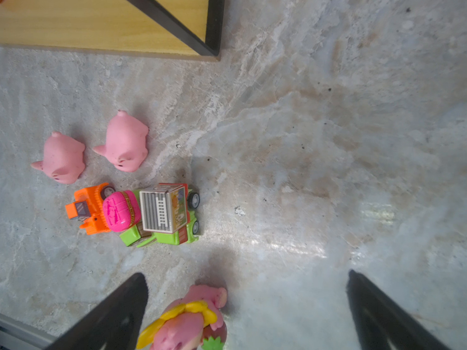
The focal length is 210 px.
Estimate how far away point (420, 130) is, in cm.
13.1
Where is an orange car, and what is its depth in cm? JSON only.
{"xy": [85, 209], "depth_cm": 18.8}
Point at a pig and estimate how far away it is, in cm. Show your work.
Position in the image: (123, 150)
Opposite edges: (112, 163), (139, 121)
Apparent size = √((139 − 112)² + (163 − 121)²) = 50 px
Physical size ≈ 4.0 cm
Distance = focal length × physical size / apparent size = 210 × 4.0 / 50 = 16.8 cm
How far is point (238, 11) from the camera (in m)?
0.156
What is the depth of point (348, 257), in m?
0.152
